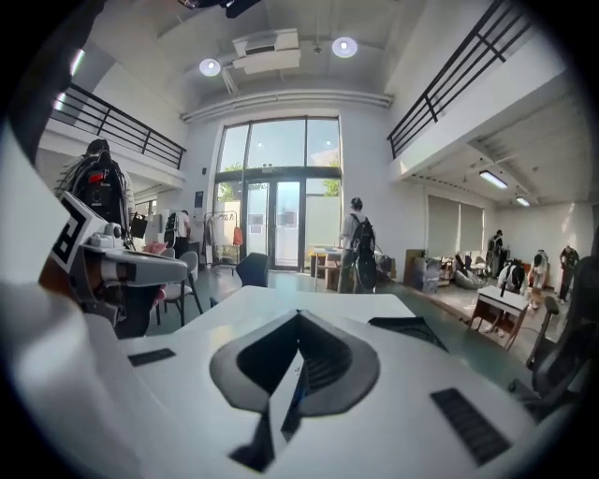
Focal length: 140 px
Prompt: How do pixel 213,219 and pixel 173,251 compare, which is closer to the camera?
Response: pixel 173,251

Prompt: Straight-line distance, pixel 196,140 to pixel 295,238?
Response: ~449 cm

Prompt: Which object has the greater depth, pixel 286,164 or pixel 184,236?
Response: pixel 286,164

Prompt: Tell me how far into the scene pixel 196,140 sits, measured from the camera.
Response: ~333 cm

